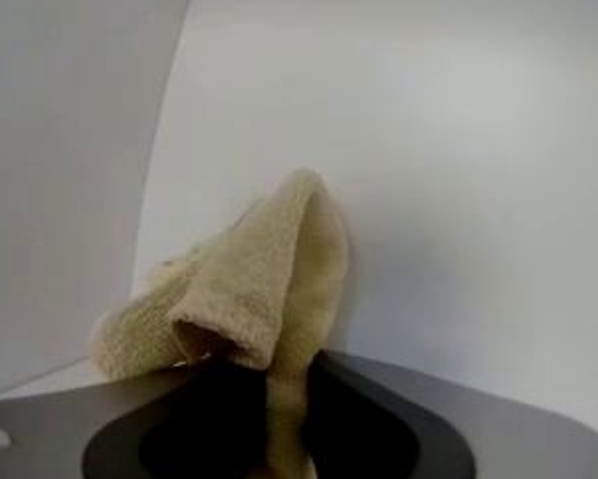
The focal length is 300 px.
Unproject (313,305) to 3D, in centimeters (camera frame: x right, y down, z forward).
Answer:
(0.6, 2.5, 11.1)

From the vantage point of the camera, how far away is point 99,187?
0.13 meters

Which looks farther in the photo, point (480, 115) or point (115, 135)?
point (115, 135)

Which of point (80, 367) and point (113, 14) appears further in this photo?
point (80, 367)

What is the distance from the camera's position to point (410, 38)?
0.08 meters

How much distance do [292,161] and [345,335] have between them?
0.07 meters

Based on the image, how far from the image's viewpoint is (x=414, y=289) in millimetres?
97

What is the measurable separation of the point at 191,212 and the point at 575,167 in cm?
14.9

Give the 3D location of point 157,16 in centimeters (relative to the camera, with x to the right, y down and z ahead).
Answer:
(-6.8, -10.5, 11.2)

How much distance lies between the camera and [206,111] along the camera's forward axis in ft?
0.41

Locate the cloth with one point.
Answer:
(258, 272)

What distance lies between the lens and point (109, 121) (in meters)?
0.12

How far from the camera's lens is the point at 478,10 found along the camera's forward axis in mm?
73

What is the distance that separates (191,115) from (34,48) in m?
0.07

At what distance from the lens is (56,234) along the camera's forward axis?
0.374ft

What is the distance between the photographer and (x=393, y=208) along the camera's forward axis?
0.10m

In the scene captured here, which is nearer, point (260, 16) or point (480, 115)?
point (480, 115)

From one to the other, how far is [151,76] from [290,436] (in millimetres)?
170
